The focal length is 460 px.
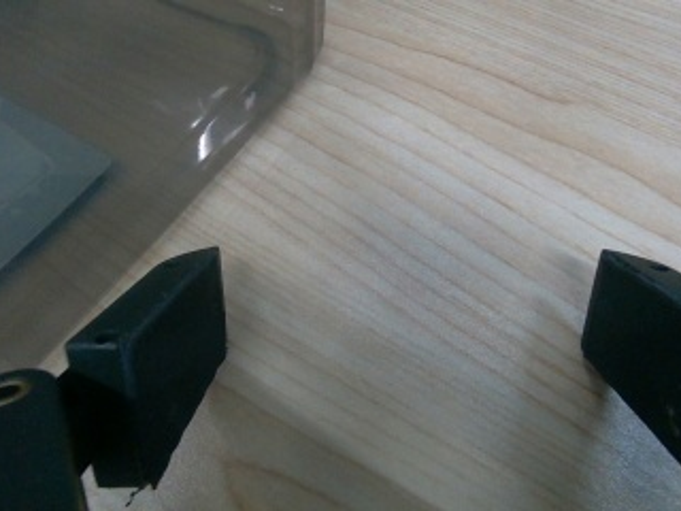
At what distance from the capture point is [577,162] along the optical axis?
4.81 inches

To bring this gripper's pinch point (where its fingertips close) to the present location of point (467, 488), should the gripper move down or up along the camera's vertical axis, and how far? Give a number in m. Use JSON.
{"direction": "down", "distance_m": 0.038}

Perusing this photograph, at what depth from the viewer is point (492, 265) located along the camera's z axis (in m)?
0.11

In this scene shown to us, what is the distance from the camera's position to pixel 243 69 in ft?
0.47

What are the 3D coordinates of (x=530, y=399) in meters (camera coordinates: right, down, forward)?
(0.040, 0.030, 0.094)

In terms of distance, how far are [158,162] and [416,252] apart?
0.07 m

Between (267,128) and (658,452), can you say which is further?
(267,128)

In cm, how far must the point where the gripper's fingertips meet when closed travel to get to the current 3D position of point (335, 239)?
1.8

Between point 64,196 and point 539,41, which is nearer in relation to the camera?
point 64,196

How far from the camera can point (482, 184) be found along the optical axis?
120mm

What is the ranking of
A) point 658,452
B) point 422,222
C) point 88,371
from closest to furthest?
point 88,371, point 658,452, point 422,222

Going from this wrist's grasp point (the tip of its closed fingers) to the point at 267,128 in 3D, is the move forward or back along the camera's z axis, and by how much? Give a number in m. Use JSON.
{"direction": "forward", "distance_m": 0.020}

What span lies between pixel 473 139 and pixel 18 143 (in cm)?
12.7

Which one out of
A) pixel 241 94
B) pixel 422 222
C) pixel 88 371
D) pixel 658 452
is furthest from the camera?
pixel 241 94

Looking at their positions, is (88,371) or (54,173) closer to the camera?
(88,371)

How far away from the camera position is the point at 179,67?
14.5cm

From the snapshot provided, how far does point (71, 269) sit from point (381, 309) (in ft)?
0.24

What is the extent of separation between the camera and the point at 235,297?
0.11m

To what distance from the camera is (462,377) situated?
97 mm

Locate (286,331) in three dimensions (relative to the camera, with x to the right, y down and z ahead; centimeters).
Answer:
(-1.2, 1.7, 10.4)

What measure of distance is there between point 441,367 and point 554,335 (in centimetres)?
2.7

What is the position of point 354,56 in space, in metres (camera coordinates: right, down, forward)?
(0.004, -0.062, 0.144)

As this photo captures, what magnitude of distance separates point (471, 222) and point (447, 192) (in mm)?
10

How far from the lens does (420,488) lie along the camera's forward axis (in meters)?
0.09

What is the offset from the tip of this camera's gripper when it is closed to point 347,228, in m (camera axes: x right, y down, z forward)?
(-0.011, -0.013, 0.003)

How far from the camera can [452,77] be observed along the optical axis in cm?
13.9

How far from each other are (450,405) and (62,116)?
13.2 cm
